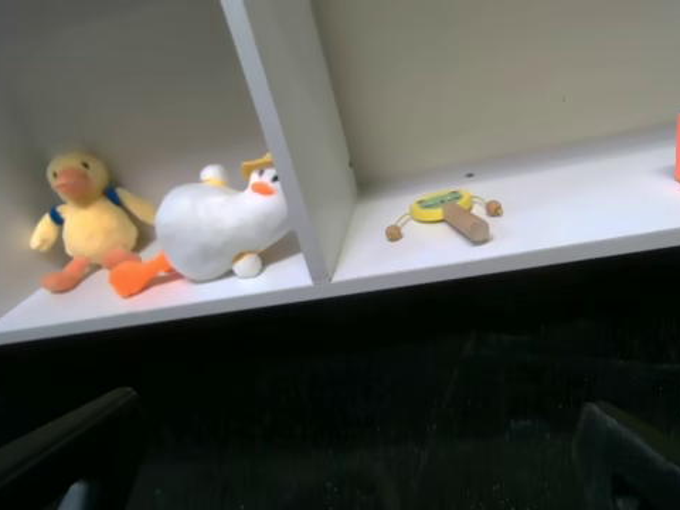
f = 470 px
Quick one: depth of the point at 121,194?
472 mm
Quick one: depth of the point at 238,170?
465 mm
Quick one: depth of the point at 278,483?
311 mm
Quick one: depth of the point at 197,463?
344 mm
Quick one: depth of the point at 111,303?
388 mm
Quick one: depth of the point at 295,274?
349 mm
